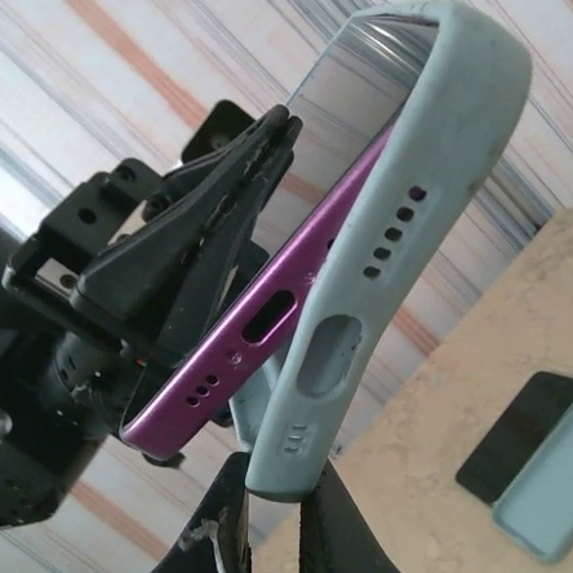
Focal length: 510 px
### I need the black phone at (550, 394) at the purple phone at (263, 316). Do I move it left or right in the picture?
left

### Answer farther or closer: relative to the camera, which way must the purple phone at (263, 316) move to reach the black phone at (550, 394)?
farther

